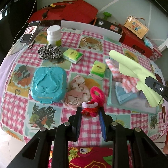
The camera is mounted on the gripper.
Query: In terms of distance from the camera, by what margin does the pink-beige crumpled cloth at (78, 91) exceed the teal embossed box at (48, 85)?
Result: 2.9 inches
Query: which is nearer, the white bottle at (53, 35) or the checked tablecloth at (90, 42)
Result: The white bottle
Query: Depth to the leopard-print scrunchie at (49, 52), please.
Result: 10.2 inches
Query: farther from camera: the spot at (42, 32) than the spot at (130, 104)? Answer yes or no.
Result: Yes
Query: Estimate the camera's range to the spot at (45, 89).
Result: 5.9 inches
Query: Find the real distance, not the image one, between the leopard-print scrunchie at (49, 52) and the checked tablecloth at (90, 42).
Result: 7.9 inches
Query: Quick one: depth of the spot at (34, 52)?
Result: 11.1 inches
